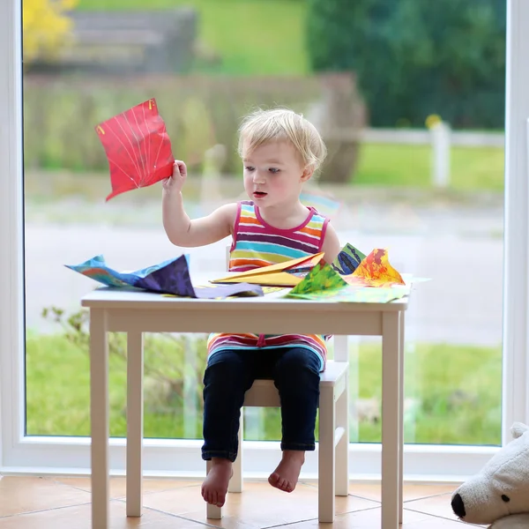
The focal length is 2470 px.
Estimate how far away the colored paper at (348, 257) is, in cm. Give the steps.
Edge pixels: (357, 249), (338, 273)
True size ≈ 5.8 cm
Size in pixels = √((357 - 338)² + (273 - 249)²) = 31 px
Distance = focal length · true size / size in pixels = 2470 · 5.8 / 31 = 462.1 cm
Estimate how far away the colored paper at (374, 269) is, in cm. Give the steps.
Edge pixels: (344, 279), (402, 276)
True size ≈ 10.6 cm
Size in pixels = √((402 - 344)² + (279 - 276)²) = 58 px
Distance = focal length · true size / size in pixels = 2470 · 10.6 / 58 = 451.4 cm
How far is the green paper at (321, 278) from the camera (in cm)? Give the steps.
Edge pixels: (295, 297), (328, 264)
True size ≈ 8.4 cm
Size in pixels = √((328 - 295)² + (297 - 264)²) = 47 px
Distance = focal length · true size / size in pixels = 2470 · 8.4 / 47 = 441.4 cm
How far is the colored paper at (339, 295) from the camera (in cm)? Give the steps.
Edge pixels: (287, 294), (407, 294)
True size ≈ 21.3 cm
Size in pixels = 407 - 287 = 120 px
Distance = focal length · true size / size in pixels = 2470 · 21.3 / 120 = 438.4 cm
